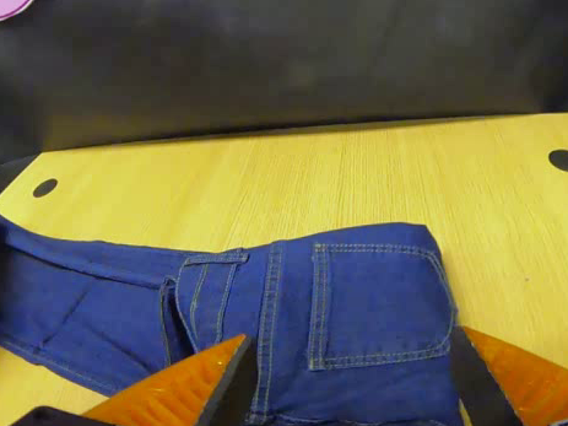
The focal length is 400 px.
Which sits further from the lens, the spot at (518,275) or the spot at (147,309)?
Answer:
spot at (147,309)
From the camera, how far is the spot at (238,291) (inches)? Digits only.
Answer:
12.5
How far does the spot at (402,356) lie from the point of view of this shot (inches)? Digits only.
Answer:
10.1
Where along the depth axis is the spot at (193,28), counting from the camera (inches)? Digits only.
Answer:
20.1
what depth is the spot at (285,3) at
In inches, please. Digits only.
Answer:
18.4
